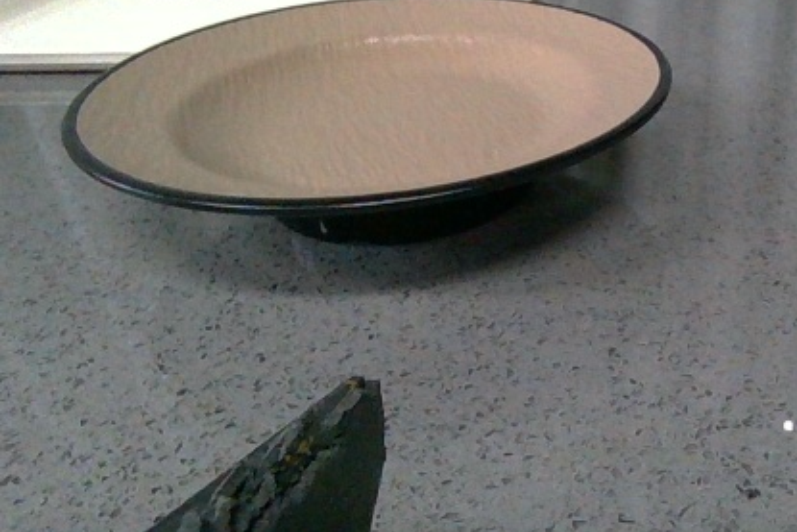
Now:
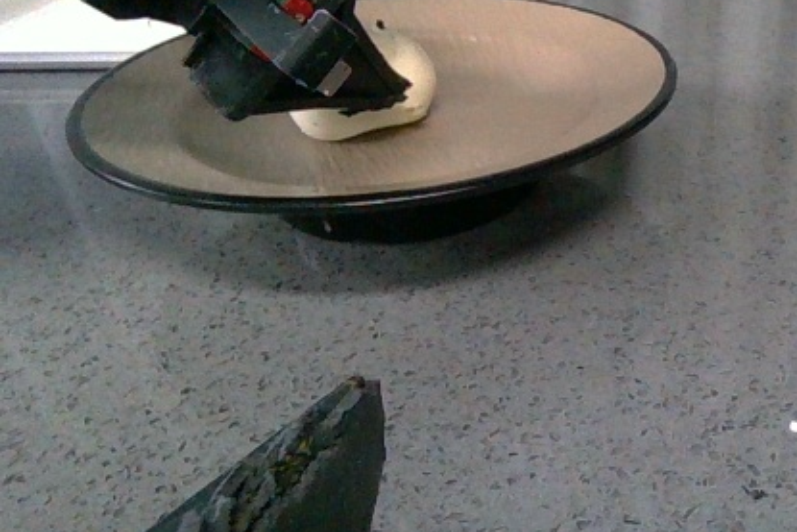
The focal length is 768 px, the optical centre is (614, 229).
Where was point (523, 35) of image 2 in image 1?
[518, 37]
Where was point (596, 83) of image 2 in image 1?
[591, 84]
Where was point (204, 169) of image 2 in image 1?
[200, 171]
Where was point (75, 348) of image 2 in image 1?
[71, 350]
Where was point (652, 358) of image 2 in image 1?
[646, 358]
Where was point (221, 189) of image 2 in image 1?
[217, 190]
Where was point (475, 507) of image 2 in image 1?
[470, 507]
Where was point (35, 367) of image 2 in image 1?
[31, 369]
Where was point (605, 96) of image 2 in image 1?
[600, 98]
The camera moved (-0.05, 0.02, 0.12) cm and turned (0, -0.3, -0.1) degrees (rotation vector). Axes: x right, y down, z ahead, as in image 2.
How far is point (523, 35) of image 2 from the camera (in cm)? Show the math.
Match in image 1: (518, 37)
Lens distortion: small
Without the rotation = (518, 37) rotated by (0, 0.3, 0.1) degrees = (522, 37)
Shift in y = 37 − 35 = 2 px, too small to triangulate
Estimated depth ≈ 37.7 cm
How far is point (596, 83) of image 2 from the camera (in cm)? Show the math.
Match in image 1: (591, 84)
Lens distortion: small
Without the rotation = (591, 84) rotated by (0, 0.3, 0.1) degrees = (595, 84)
Shift in x = 595 − 596 = -1 px, too small to triangulate
Estimated depth ≈ 33.3 cm
